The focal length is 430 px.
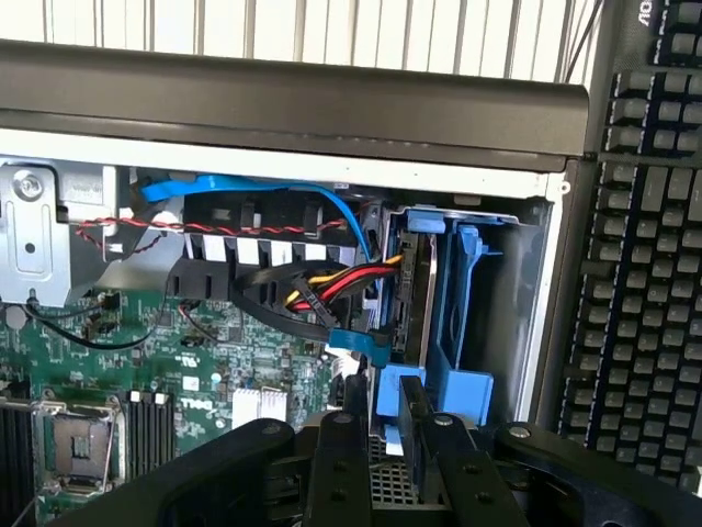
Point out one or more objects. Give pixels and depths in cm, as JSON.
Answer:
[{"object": "keyboard", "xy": [642, 275], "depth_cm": 31.8}, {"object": "disk", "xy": [417, 288], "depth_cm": 20.5}]

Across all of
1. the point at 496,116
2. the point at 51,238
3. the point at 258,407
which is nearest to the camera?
the point at 496,116

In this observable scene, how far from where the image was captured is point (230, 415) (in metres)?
0.368

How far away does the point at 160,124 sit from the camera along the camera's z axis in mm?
180

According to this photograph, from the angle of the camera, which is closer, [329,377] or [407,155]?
[407,155]

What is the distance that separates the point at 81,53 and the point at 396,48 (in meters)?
0.230

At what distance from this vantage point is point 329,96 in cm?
17.5

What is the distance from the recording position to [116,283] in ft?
1.185

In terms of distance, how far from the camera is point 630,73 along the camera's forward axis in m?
0.297

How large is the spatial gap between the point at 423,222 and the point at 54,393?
36.4 centimetres

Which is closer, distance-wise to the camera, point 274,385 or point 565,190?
point 565,190

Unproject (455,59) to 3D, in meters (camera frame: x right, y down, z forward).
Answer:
(0.082, -0.162, 0.334)

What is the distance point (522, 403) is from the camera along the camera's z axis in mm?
196

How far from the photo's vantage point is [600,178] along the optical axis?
322 mm

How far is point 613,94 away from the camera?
1.017 ft

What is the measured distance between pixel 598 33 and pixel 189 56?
30.3cm

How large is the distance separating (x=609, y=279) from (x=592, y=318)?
0.033 m

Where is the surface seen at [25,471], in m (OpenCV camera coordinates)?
(-0.289, 0.181, 0.380)
